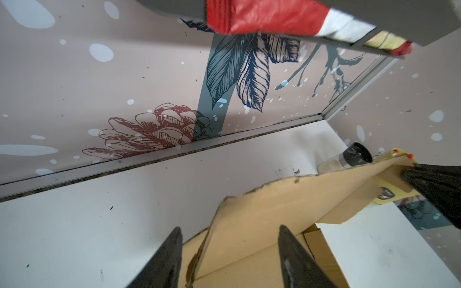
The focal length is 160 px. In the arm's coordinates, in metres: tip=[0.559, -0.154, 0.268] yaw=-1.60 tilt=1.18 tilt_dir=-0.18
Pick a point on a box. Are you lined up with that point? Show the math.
Box: at (252, 268)
Where the gripper would land if lowered vertically: (179, 267)
Offset right in the image ≈ 0.136 m
Offset up in the image ≈ 0.000 m
Image right, in the arm's axes = (cos(yaw), sin(yaw)) = (cos(-1.60), sin(-1.60)) = (-0.029, -1.000)
Image up, in the arm's axes = (-sin(yaw), cos(yaw)) = (1.000, -0.029)
Move = offset right * image right + offset up * image up = 0.136 * (-0.029, -1.000) + 0.000 * (1.000, -0.029) = (-0.004, -0.136) m
Target = tip + move = (0.559, -0.154) + (-0.004, -0.136) = (0.555, -0.290) m
Distance to move = sqrt((-0.004)^2 + (-0.136)^2) = 0.136 m
Lined up (within 0.02 m)? 0.136 >= 0.02, so no
